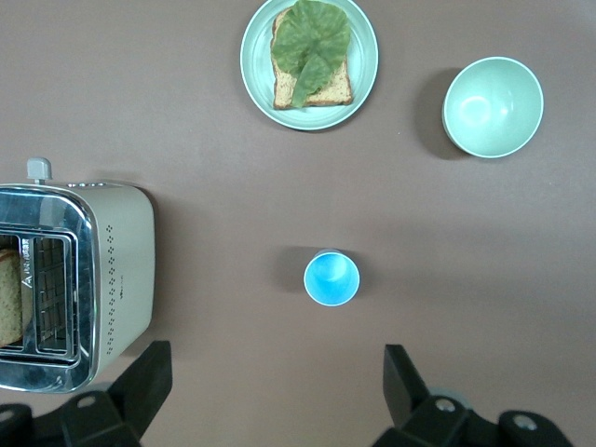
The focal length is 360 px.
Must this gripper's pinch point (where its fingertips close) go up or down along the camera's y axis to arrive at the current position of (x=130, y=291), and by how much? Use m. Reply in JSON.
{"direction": "down", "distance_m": 0.027}

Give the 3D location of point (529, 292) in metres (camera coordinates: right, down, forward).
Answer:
(0.372, 0.106, 0.583)

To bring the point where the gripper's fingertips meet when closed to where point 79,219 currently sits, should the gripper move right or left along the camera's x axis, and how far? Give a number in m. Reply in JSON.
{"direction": "left", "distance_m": 0.238}

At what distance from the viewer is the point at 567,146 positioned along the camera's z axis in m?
0.550

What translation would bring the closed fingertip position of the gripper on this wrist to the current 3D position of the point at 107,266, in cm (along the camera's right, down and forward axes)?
(-22.4, -1.5, 27.1)

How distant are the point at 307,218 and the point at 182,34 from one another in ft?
1.107

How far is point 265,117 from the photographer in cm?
55.6

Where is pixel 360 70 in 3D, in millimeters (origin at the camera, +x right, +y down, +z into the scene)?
(89, -235, 536)

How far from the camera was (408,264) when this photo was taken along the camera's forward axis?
0.582m

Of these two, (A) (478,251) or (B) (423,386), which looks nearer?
(B) (423,386)

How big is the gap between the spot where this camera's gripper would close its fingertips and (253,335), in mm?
462

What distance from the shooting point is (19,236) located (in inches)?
15.96

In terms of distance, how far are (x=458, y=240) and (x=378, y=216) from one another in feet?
0.441

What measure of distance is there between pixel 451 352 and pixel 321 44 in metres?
0.527

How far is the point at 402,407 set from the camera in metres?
0.122

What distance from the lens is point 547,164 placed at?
0.554 m

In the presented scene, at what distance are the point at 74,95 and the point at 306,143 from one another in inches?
14.56

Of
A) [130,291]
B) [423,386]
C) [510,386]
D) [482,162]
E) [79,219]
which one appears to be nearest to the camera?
[423,386]

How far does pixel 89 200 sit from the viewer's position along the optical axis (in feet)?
1.376

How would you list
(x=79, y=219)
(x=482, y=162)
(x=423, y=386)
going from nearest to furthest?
1. (x=423, y=386)
2. (x=79, y=219)
3. (x=482, y=162)

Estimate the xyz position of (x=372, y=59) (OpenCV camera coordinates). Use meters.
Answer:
(0.104, -0.247, 0.526)

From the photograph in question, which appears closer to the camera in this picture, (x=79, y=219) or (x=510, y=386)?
(x=79, y=219)

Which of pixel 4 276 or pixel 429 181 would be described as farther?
pixel 429 181

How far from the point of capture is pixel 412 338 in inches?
23.56

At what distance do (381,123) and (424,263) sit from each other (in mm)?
231

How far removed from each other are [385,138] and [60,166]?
0.518 m

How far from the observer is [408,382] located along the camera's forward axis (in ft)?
0.396
